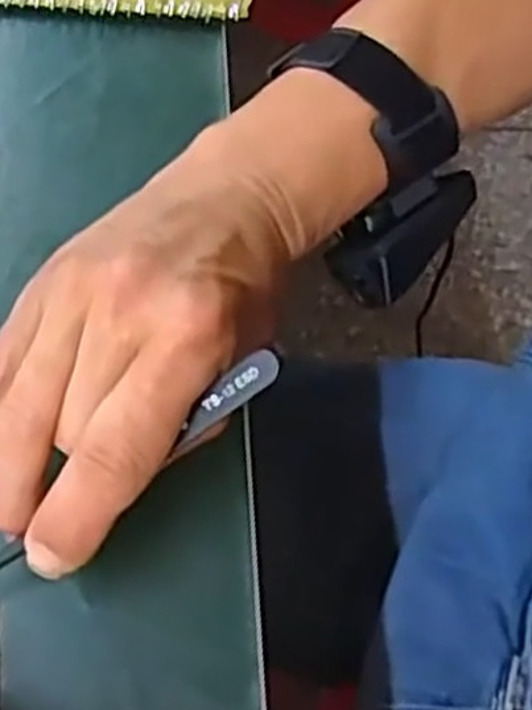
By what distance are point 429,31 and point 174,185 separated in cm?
11.3

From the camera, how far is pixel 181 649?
12.26 inches

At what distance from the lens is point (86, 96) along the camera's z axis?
384 millimetres

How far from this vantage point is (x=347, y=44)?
337 mm

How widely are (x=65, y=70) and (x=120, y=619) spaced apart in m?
0.229

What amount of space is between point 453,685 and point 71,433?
10.74 inches

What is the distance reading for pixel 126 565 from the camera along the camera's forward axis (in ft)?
1.033

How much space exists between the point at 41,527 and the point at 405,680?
24.1 cm

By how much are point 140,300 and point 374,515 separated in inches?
13.97

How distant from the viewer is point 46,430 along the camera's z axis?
27.1cm

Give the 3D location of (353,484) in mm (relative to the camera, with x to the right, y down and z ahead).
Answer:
(50, 76, 583)

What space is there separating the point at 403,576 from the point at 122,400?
0.823 ft

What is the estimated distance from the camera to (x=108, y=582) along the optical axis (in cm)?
31.3

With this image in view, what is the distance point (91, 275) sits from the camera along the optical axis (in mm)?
277

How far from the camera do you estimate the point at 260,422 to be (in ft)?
1.899

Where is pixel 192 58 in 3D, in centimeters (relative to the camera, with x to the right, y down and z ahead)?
(-3.3, -13.3, 39.2)

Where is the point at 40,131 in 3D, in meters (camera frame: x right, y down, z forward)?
(-0.098, -0.097, 0.376)

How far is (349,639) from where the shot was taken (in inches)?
22.86
